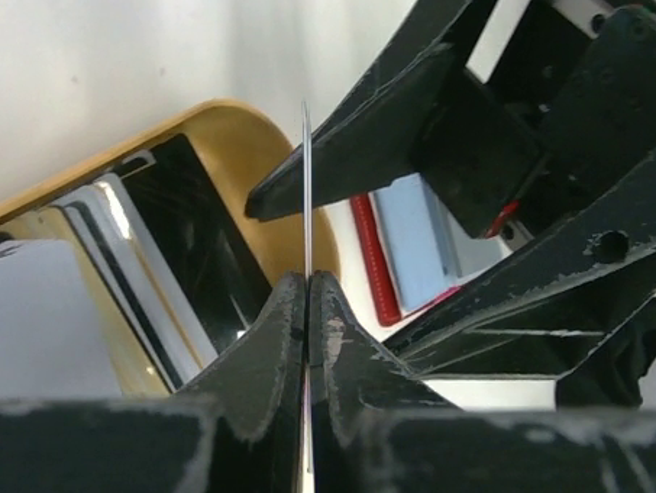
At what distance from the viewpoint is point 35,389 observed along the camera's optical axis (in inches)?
6.19

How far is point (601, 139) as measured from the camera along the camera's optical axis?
0.596 ft

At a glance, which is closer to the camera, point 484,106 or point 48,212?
point 48,212

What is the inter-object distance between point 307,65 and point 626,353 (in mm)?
436

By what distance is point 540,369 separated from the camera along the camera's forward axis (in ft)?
0.664

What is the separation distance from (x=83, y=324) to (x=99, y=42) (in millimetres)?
131

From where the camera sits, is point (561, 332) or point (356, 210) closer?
point (561, 332)

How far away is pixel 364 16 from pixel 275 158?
7.32 inches

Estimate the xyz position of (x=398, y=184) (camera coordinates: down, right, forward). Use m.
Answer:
(-0.038, 0.043, 0.383)

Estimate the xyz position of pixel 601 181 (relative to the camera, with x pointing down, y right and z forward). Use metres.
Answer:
(-0.019, 0.081, 0.186)

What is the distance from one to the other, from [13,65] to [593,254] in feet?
0.640

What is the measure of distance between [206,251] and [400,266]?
6.28 inches

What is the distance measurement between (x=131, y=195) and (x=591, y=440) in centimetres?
19.6

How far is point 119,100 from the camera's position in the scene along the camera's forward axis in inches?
9.60

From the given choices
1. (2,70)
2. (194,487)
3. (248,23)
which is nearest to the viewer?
(194,487)

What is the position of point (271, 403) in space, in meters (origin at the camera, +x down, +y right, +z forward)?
(0.019, -0.007, 0.075)

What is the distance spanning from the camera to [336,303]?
0.120 m

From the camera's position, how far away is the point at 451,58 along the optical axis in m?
0.201

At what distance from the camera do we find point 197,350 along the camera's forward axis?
0.721 feet

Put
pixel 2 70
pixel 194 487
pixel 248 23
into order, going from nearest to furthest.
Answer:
pixel 194 487 → pixel 2 70 → pixel 248 23

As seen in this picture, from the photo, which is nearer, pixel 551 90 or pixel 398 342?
pixel 398 342

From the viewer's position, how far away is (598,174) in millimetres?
186

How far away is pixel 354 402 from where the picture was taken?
7.6 centimetres
